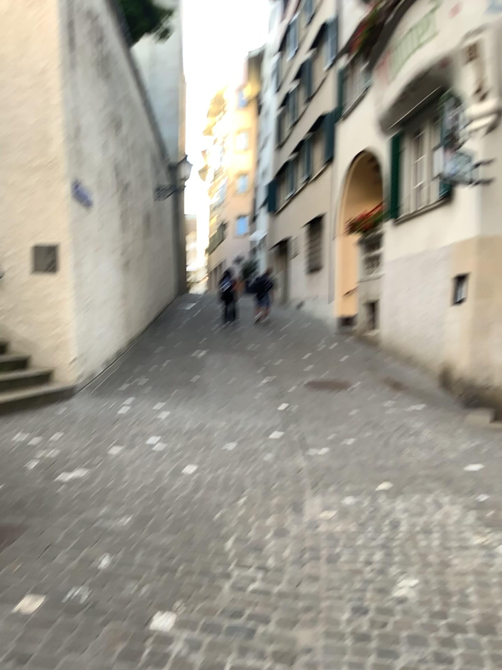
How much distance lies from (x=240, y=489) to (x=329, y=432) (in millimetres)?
1358

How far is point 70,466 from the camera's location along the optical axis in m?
4.21

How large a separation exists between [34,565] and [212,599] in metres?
0.90

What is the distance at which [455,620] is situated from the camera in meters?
2.35

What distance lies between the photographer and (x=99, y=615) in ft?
7.54

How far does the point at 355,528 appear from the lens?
131 inches

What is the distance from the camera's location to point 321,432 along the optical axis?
4.93 m

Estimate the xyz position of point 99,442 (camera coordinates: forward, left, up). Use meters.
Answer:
(4.90, 1.33, -1.01)

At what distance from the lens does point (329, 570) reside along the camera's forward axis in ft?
9.17

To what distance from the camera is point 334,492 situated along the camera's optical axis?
384 cm

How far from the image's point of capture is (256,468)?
4.20m

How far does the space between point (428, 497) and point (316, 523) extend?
892 millimetres

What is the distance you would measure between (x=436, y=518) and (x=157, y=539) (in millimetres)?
1714

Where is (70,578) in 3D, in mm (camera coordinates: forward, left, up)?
(2572, 831, -1161)

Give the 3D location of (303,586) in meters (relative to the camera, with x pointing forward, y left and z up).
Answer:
(2.63, -0.25, -1.22)

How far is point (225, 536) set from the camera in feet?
10.3
